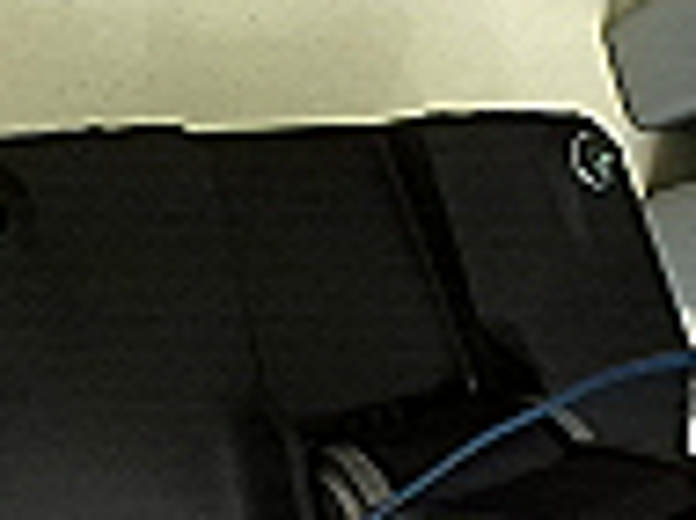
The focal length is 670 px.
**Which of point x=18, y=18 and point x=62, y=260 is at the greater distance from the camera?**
point x=18, y=18

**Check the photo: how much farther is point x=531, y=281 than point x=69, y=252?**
14.5 centimetres

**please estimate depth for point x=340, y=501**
37.2 centimetres

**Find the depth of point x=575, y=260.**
60.4 centimetres

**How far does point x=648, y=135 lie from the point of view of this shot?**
116.5 centimetres

